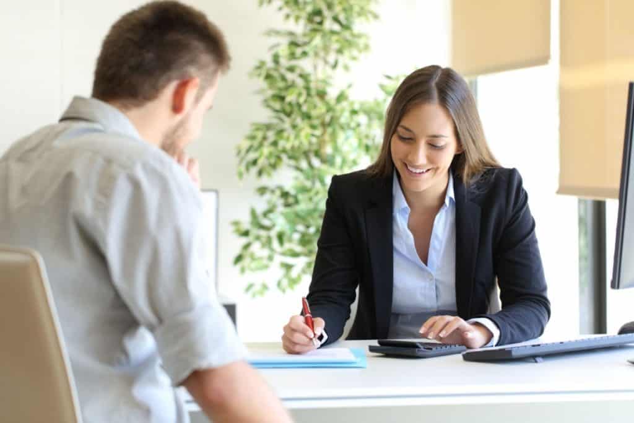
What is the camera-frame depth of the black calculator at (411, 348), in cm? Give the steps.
Edge pixels: (368, 348), (466, 348)
Physical size across the view ~ 17.3 cm
Apparent size = 466 - 368 = 98 px
Focal length ~ 1760 px
Depth = focal length * physical size / apparent size = 1760 * 17.3 / 98 = 310.7 cm
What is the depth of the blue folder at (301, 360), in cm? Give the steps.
Edge pixels: (248, 359), (366, 357)
Physical size across the view ~ 19.9 cm
Apparent size = sqrt((366 - 248)**2 + (359 - 357)**2) = 118 px
Depth = focal length * physical size / apparent size = 1760 * 19.9 / 118 = 296.8 cm
